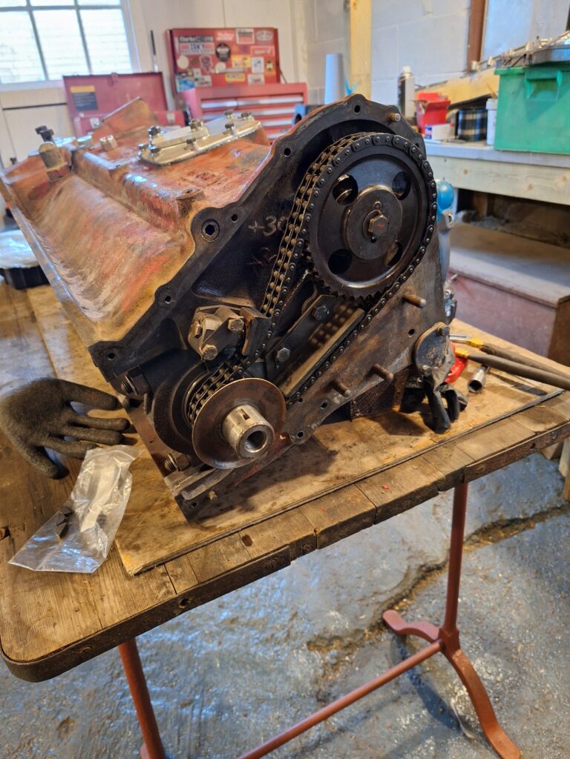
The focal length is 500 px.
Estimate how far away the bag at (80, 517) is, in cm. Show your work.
Endpoints: (137, 450), (49, 572)
Actual span ≈ 16.1 cm
Span in pixels = sqrt((137 - 49)^2 + (572 - 450)^2) = 150 px
Distance = focal length * actual span / span in pixels = 500 * 16.1 / 150 = 53.7 cm
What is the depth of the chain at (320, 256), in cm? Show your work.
Endpoints: (340, 139), (193, 420)
Actual span ≈ 27.0 cm
Span in pixels = sqrt((340 - 193)^2 + (420 - 139)^2) = 317 px
Distance = focal length * actual span / span in pixels = 500 * 27.0 / 317 = 42.6 cm
